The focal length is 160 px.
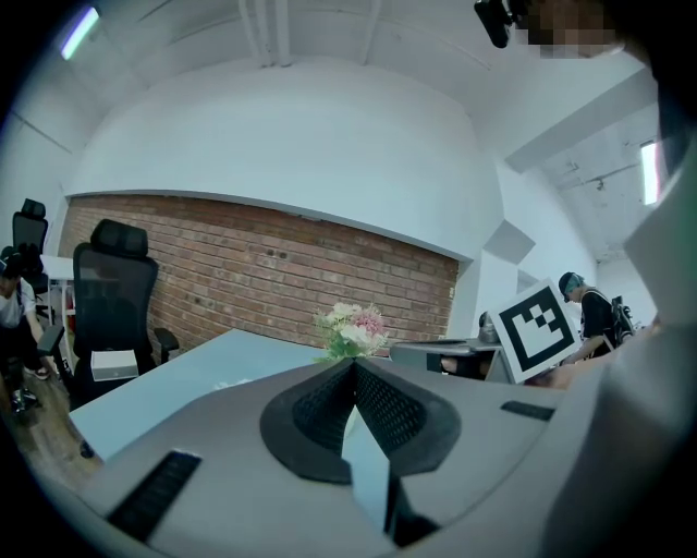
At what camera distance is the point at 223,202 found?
30.61 inches

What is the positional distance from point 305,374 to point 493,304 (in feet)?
3.73

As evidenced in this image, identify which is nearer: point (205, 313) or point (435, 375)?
point (435, 375)

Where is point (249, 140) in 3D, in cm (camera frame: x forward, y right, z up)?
(68.4, -57.4, 77.9)

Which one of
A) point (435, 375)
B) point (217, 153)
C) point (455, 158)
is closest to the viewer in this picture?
point (435, 375)

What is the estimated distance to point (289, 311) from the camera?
0.82 m

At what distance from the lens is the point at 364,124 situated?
2.589 ft

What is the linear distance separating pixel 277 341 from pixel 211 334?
405 millimetres

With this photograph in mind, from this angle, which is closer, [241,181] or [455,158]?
[241,181]

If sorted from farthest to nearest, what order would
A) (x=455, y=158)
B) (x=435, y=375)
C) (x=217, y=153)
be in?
(x=455, y=158) > (x=217, y=153) > (x=435, y=375)

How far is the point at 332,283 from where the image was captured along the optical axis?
861 millimetres

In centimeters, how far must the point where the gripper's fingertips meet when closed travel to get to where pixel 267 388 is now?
6.6

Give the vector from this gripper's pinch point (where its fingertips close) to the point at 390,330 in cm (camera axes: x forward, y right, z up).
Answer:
(78.7, 21.7, -25.4)

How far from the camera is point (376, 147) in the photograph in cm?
78.9

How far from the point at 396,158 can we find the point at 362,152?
203 millimetres

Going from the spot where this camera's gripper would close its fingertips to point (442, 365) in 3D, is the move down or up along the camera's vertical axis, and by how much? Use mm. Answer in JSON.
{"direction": "down", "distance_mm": 34}

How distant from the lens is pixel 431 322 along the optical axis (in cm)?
94.1

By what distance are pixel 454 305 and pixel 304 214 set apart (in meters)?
1.05

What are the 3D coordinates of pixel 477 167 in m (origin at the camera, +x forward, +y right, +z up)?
(0.905, 0.939, 0.815)

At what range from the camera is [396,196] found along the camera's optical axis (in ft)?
2.60

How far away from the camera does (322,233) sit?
86.4cm

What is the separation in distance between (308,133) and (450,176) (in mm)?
891

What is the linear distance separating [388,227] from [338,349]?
63.5cm

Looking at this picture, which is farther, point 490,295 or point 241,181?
point 490,295

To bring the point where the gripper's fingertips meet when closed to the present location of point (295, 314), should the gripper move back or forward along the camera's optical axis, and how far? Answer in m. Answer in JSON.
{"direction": "forward", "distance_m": 0.713}

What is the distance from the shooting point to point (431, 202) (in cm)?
82.1

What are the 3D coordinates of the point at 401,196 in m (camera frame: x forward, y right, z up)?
(0.794, 0.264, 0.422)
